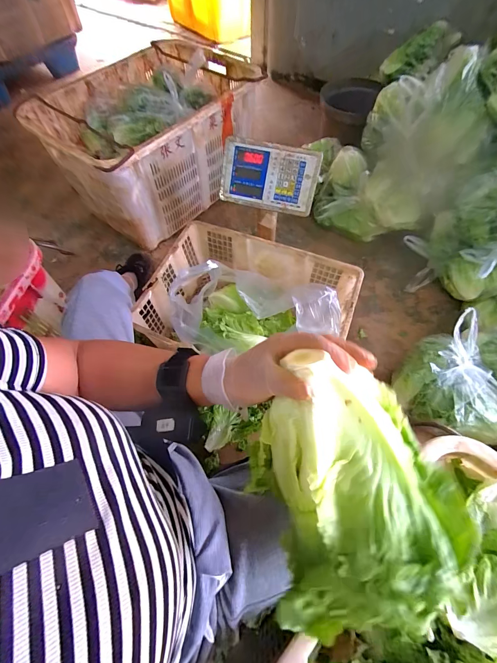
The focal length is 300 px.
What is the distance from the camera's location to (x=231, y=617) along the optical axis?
376 millimetres

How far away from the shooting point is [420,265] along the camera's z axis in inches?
38.79

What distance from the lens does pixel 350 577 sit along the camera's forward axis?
22.8 cm

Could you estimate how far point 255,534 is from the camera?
0.385 meters

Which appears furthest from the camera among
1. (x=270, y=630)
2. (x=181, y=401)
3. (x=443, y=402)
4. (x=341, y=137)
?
(x=341, y=137)

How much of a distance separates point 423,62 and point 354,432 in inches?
54.90

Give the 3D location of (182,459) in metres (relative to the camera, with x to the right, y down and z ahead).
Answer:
(-0.095, 0.185, 0.436)

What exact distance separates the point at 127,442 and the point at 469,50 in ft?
4.509

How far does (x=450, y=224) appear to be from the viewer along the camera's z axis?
0.865 metres

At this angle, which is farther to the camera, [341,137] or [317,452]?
[341,137]

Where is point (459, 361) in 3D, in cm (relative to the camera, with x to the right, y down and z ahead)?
(50.1, 7.1, 71.8)

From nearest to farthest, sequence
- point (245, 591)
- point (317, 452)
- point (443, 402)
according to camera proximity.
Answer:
point (317, 452) < point (245, 591) < point (443, 402)

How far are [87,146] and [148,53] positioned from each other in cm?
42.8

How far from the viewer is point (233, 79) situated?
40.03 inches

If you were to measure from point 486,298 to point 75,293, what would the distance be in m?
1.069

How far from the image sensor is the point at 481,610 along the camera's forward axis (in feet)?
1.150

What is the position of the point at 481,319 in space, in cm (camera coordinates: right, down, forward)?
(67.8, -3.6, 87.8)

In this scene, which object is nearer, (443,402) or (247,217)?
(443,402)

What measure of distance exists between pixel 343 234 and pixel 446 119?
1.443ft

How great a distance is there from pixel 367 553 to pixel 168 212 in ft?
3.444

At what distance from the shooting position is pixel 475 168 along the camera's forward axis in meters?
0.919

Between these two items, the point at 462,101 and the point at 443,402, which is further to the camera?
the point at 462,101

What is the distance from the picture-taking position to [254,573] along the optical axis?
37.5cm
